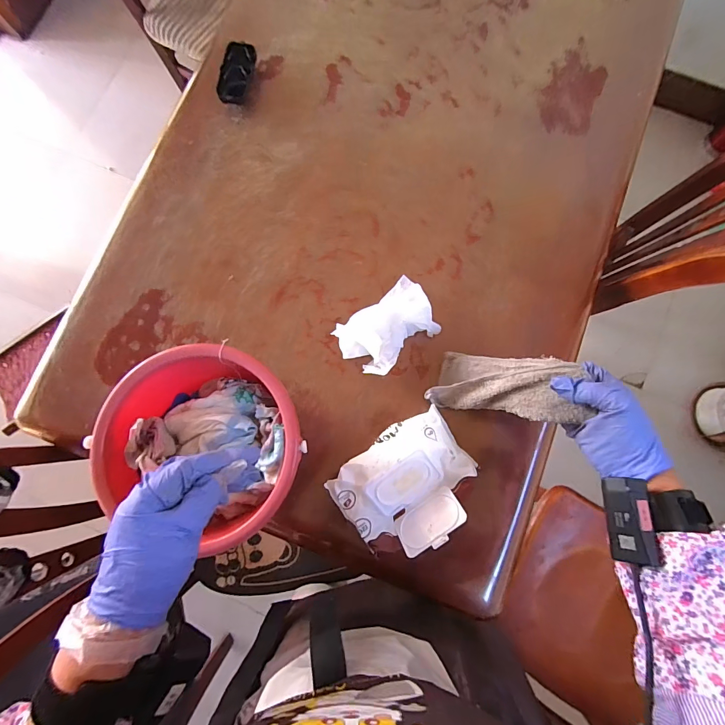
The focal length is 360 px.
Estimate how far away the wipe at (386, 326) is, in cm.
53.5
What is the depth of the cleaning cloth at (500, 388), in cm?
45.6
